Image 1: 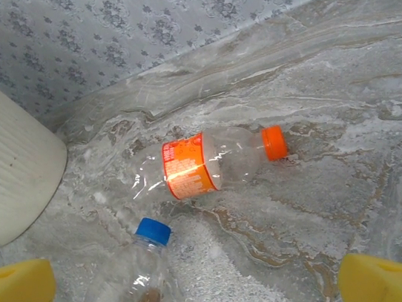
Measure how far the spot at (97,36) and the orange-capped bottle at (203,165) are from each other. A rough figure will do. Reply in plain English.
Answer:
The distance separating the spot at (97,36) and the orange-capped bottle at (203,165) is roughly 39cm.
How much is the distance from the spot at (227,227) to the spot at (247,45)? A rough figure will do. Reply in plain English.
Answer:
The segment joining the spot at (227,227) and the spot at (247,45) has a length of 26cm.
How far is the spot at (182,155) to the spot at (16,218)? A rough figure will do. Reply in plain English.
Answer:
distance from the spot at (182,155) to the spot at (16,218) is roughly 31cm
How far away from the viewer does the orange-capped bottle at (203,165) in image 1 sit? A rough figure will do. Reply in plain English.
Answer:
The orange-capped bottle at (203,165) in image 1 lies at roughly 26cm from the camera.
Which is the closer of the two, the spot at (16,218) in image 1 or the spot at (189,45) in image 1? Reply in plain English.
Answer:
Out of the spot at (16,218) in image 1 and the spot at (189,45) in image 1, closest to the camera is the spot at (16,218) in image 1.
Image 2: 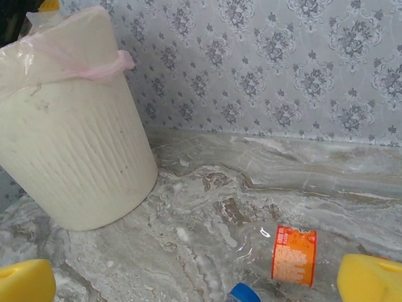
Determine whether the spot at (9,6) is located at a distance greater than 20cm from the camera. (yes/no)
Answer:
yes
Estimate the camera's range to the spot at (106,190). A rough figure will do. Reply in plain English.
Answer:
In this image, the depth of the spot at (106,190) is roughly 45cm.
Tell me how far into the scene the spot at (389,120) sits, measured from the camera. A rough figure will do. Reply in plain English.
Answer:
Along the camera's viewing axis, the spot at (389,120) is 46cm out.
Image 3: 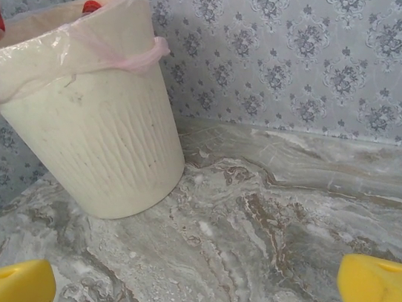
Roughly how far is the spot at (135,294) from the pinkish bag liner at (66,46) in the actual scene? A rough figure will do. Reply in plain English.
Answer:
From the spot at (135,294) to the pinkish bag liner at (66,46) it is 31cm.
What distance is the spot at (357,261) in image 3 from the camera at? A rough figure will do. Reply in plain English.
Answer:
Measured from the camera, the spot at (357,261) in image 3 is 8cm away.
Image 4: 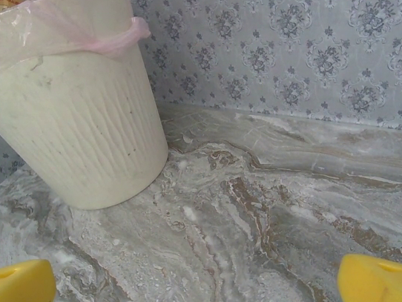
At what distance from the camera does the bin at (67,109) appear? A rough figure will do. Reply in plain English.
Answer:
The bin at (67,109) is at a depth of 35cm.
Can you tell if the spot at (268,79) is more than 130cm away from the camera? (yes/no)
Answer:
no
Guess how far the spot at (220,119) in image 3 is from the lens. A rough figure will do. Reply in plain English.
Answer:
Measured from the camera, the spot at (220,119) in image 3 is 68cm away.
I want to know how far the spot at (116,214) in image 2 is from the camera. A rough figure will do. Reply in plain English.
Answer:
Measured from the camera, the spot at (116,214) in image 2 is 48cm away.
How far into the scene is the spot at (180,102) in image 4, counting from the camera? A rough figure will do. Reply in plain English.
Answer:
The image puts the spot at (180,102) in image 4 at a depth of 71cm.
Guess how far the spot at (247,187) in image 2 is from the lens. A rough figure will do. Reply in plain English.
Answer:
As far as I can tell, the spot at (247,187) in image 2 is 47cm from the camera.
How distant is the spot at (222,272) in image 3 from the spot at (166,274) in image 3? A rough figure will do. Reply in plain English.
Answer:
Measured point to point, the spot at (166,274) in image 3 and the spot at (222,272) in image 3 are 8cm apart.
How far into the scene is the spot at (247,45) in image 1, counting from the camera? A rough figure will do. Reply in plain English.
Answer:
In camera coordinates, the spot at (247,45) in image 1 has a depth of 41cm.
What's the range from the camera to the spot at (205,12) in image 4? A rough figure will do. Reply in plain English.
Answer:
The spot at (205,12) in image 4 sits 52cm from the camera.
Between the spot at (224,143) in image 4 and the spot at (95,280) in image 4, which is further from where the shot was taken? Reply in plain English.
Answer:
Of the spot at (95,280) in image 4 and the spot at (224,143) in image 4, the one farther from the camera is the spot at (224,143) in image 4.
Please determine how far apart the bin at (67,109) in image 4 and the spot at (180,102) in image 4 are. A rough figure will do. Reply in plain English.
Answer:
In the real scene, the bin at (67,109) in image 4 and the spot at (180,102) in image 4 are separated by 38cm, point to point.
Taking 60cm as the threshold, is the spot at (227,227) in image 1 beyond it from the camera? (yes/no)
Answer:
no
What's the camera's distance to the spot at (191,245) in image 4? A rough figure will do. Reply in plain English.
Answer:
The depth at the spot at (191,245) in image 4 is 38cm.
